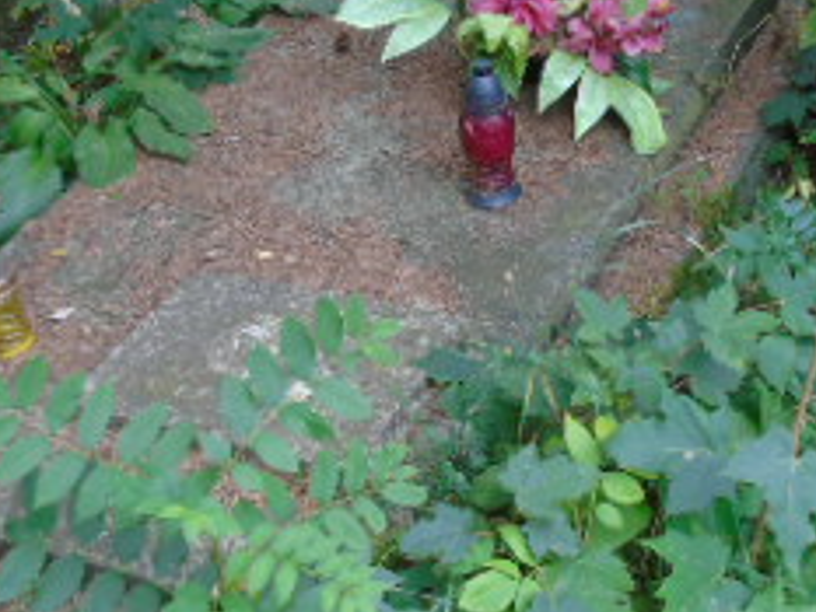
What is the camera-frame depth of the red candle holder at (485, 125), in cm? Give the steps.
Opposite edges: (483, 57), (492, 210)
True size across the line of sight ~ 25.3 cm
Apparent size = sqrt((492 - 483)**2 + (210 - 57)**2) = 153 px
Focal length ~ 1620 px
Distance = focal length * true size / apparent size = 1620 * 25.3 / 153 = 267.9 cm
